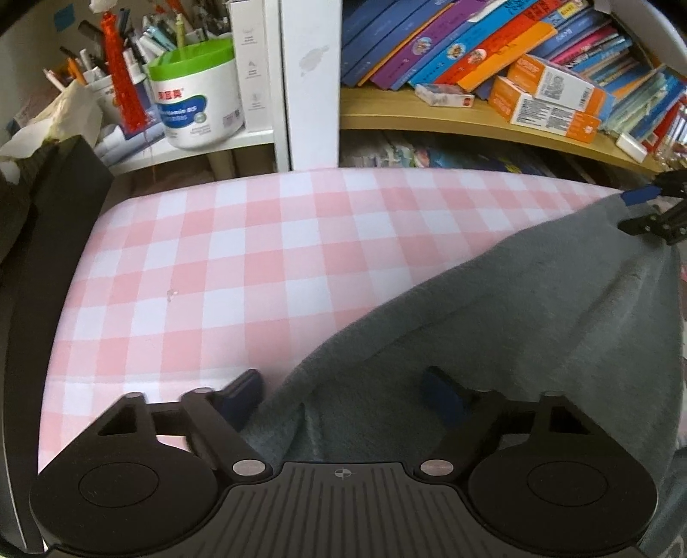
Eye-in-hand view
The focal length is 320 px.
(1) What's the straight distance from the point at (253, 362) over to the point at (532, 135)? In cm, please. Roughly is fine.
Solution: 34 centimetres.
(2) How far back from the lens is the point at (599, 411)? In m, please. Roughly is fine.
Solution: 0.14 metres.
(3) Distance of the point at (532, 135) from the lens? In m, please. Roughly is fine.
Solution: 0.27 metres.
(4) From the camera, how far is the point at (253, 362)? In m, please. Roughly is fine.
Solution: 0.17 metres.
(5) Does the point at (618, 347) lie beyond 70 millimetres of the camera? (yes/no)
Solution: Yes.
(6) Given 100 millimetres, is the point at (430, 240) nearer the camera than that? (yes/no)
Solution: No.
